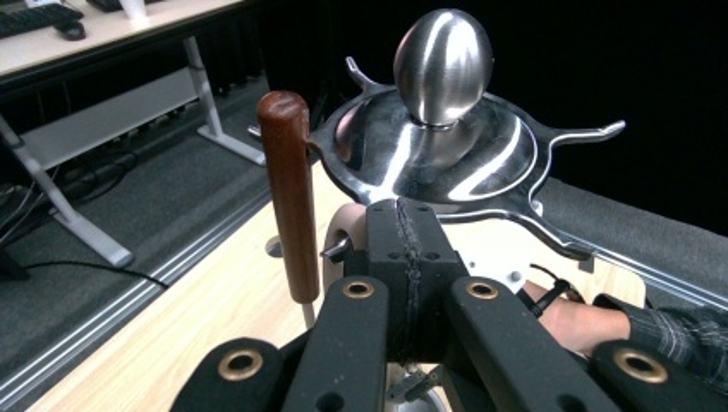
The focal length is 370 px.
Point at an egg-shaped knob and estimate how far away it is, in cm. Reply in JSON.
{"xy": [442, 66], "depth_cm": 11.7}
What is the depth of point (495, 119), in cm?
14.5
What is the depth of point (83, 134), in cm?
146.7
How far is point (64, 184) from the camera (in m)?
1.70
